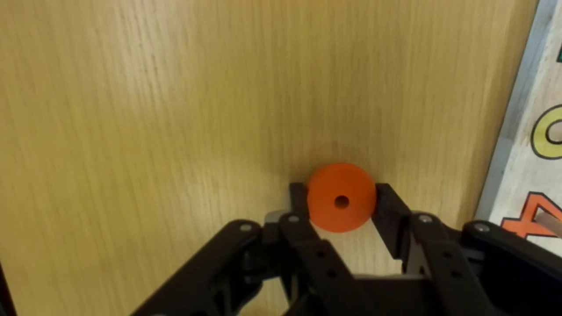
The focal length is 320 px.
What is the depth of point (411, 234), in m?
0.12
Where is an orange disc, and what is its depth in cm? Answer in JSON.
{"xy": [342, 191], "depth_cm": 16.0}
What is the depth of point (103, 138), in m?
0.17
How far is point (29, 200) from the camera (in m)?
0.17
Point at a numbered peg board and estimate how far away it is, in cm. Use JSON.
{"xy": [521, 192], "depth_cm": 16.3}
